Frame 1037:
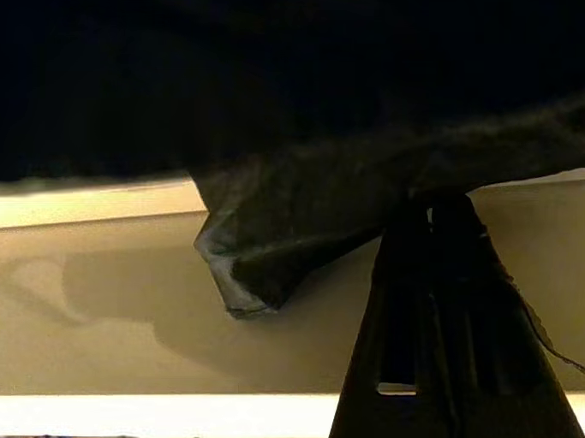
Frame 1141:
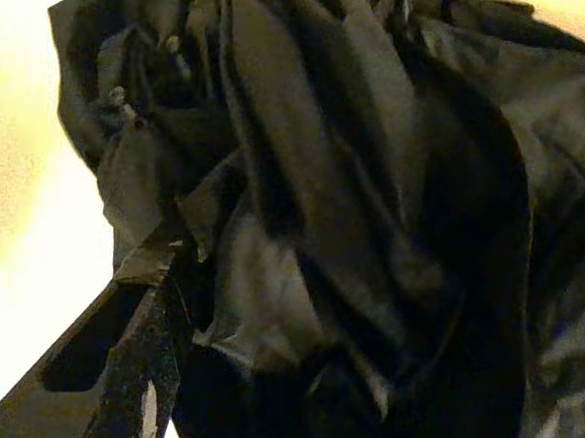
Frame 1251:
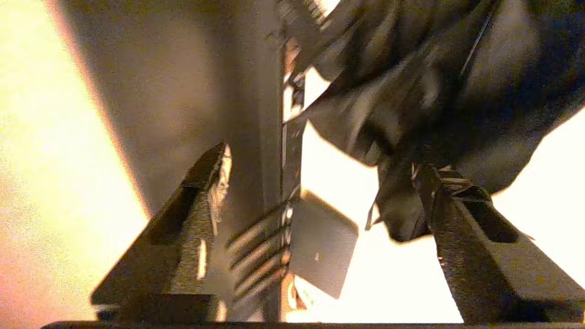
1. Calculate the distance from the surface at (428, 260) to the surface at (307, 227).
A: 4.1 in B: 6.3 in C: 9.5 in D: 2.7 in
B
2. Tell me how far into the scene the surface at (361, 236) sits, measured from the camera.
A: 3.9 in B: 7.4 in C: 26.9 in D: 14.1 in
D
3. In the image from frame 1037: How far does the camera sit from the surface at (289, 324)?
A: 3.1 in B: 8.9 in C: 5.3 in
C
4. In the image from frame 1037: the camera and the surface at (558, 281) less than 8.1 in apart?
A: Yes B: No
A
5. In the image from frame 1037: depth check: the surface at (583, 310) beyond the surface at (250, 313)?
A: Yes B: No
B
